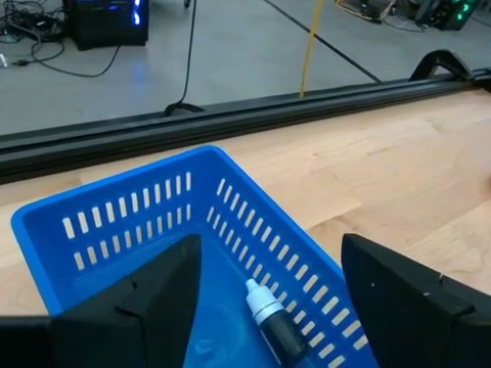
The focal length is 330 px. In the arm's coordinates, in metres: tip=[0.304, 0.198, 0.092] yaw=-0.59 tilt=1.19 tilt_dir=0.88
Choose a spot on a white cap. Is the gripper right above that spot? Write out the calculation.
White cap: pixel (268, 311)
Going straight down, the gripper lands at: (215, 355)
Offset right in the picture ≈ 0.024 m
Offset up in the picture ≈ 0.018 m
Picture right, in the arm's axes = (cos(yaw), sin(yaw)) = (cos(-0.59), sin(-0.59)) = (0.831, -0.556)
Picture up, in the arm's axes = (-sin(yaw), cos(yaw)) = (0.556, 0.831)
Move = offset right × picture right + offset up × picture up = 0.024 × (0.831, -0.556) + 0.018 × (0.556, 0.831) = (0.030, 0.002) m
Target = tip + move = (0.304, 0.198) + (0.030, 0.002) = (0.334, 0.200) m
Length of the move = √(0.030² + 0.002²) = 0.030 m
Lined up (within 0.02 m)? 0.030 ≥ 0.02, so no
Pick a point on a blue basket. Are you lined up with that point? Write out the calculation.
Blue basket: pixel (165, 220)
Going straight down, the gripper lands at: (215, 355)
Offset right in the picture ≈ -0.040 m
Offset up in the picture ≈ 0.071 m
Picture right, in the arm's axes = (cos(yaw), sin(yaw)) = (cos(-0.59), sin(-0.59)) = (0.831, -0.556)
Picture up, in the arm's axes = (-sin(yaw), cos(yaw)) = (0.556, 0.831)
Move = offset right × picture right + offset up × picture up = -0.040 × (0.831, -0.556) + 0.071 × (0.556, 0.831) = (0.006, 0.081) m
Target = tip + move = (0.304, 0.198) + (0.006, 0.081) = (0.310, 0.279) m
Length of the move = √(0.006² + 0.081²) = 0.081 m
Lined up (within 0.02 m)? 0.081 ≥ 0.02, so no
